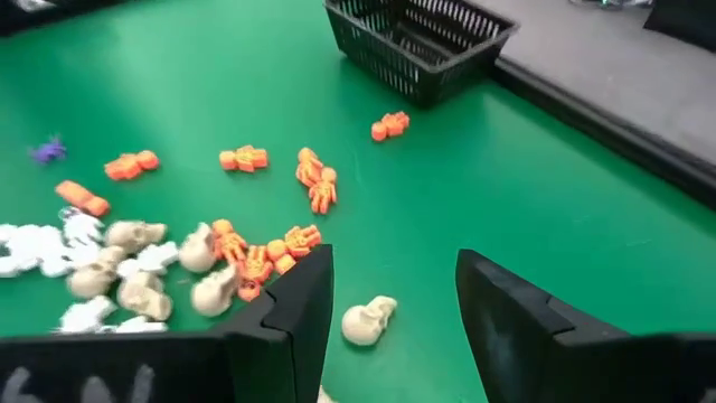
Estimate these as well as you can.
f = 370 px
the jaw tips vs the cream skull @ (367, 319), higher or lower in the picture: higher
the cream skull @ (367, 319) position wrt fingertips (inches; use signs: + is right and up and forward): (-0.2, -2.8, 2.5)
